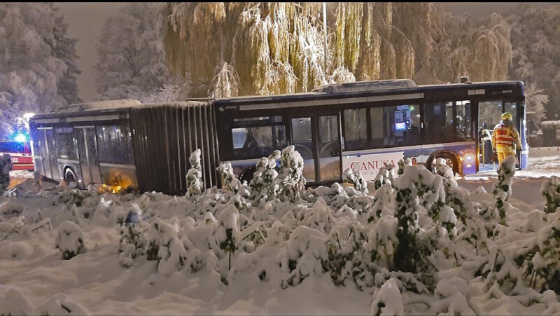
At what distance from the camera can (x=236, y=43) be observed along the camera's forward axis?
16078 millimetres

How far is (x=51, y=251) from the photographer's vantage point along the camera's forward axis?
639 cm

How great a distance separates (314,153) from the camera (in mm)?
11625

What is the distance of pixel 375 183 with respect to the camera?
7.36m

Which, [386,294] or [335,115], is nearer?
[386,294]

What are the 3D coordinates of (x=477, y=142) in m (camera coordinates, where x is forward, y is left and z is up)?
(12.23, -5.38, 0.42)

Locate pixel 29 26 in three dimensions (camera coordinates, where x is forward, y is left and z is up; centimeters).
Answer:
(3281, 1827, 961)

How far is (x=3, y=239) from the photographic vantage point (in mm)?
7109

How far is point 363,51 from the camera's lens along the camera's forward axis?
1761 cm

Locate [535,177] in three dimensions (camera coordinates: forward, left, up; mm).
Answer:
(12078, -6875, -527)

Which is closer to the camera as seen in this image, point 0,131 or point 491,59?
point 491,59

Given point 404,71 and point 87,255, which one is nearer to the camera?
point 87,255

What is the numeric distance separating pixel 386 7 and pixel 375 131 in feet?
28.0

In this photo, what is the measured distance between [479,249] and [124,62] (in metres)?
34.9

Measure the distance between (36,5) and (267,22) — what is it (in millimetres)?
26050

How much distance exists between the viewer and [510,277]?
4.31 metres

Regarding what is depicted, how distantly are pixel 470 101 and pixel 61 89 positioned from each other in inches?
1303

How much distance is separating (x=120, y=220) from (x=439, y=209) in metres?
4.44

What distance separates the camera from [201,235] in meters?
5.59

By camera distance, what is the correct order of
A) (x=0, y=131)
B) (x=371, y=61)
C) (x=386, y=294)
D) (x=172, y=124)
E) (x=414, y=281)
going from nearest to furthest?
(x=386, y=294)
(x=414, y=281)
(x=172, y=124)
(x=371, y=61)
(x=0, y=131)

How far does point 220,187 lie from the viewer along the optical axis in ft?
37.1

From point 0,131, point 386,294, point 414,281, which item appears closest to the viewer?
point 386,294

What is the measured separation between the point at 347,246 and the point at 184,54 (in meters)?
13.7
